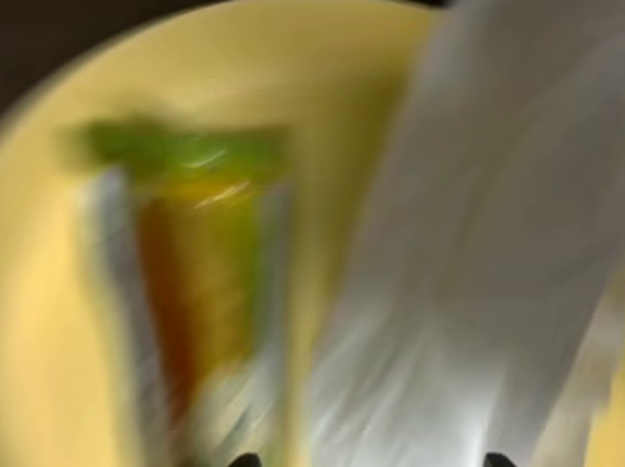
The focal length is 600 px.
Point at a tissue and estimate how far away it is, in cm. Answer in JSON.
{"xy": [462, 292], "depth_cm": 13.7}
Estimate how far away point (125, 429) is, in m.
0.154
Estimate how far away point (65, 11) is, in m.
0.150
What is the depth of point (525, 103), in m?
0.135
